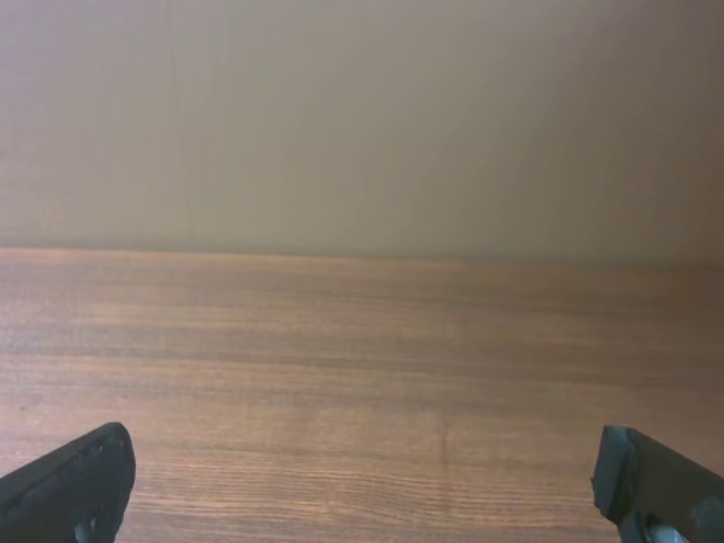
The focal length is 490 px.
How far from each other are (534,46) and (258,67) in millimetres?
310

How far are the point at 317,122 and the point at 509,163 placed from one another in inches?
9.30

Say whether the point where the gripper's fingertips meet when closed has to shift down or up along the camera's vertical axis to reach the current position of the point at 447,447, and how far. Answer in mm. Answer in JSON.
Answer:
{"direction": "down", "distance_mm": 88}

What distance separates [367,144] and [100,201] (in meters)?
0.35

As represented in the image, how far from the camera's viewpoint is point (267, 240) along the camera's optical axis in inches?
25.37

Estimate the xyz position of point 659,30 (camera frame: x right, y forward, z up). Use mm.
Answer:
(327, 524, 264)

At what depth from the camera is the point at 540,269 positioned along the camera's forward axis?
0.61 meters

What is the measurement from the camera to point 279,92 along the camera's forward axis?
1.854ft

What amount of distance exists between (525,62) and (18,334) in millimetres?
590

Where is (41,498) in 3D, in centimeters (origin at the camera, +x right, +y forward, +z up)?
(-4.5, 6.9, -3.2)

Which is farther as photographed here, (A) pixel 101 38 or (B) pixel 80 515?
(A) pixel 101 38

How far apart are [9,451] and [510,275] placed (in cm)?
50.9

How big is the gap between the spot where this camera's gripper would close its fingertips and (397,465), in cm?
25.2

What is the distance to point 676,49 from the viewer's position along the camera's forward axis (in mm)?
531

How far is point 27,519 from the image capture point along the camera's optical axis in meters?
0.07

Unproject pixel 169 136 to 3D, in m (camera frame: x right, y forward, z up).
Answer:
(-0.231, 0.591, 0.162)

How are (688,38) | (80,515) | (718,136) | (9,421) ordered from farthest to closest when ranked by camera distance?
(718,136) → (688,38) → (9,421) → (80,515)

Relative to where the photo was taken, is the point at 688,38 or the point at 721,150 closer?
the point at 688,38

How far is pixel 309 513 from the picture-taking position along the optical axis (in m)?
0.29

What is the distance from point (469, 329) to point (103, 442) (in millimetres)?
426

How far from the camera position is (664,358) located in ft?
1.45

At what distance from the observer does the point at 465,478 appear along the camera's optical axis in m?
0.32

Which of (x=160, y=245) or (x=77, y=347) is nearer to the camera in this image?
(x=77, y=347)

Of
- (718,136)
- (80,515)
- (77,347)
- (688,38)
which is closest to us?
(80,515)

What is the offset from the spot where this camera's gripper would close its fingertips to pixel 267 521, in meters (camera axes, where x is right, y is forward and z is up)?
(-0.057, 0.193, -0.112)

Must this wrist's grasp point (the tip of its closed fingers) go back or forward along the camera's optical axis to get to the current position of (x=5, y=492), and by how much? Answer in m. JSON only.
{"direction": "back", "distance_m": 0.029}

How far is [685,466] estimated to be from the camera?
7.3cm
